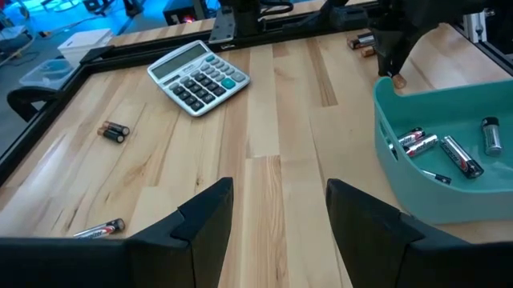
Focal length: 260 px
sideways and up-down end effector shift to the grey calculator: 4.5 inches to the left and 0.5 inches up
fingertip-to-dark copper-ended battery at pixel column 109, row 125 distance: 15.6 inches
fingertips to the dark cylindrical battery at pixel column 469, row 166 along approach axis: 5.5 inches
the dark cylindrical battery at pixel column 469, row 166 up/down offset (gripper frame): 2.0 inches down
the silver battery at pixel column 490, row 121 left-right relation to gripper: right
